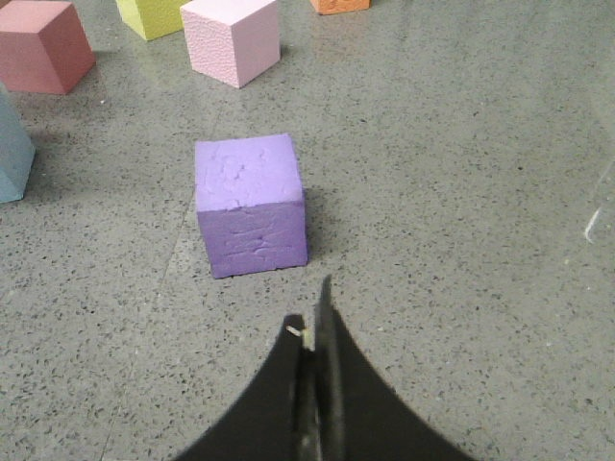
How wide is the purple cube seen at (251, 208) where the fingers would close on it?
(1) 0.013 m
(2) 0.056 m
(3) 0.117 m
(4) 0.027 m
(2) 0.056 m
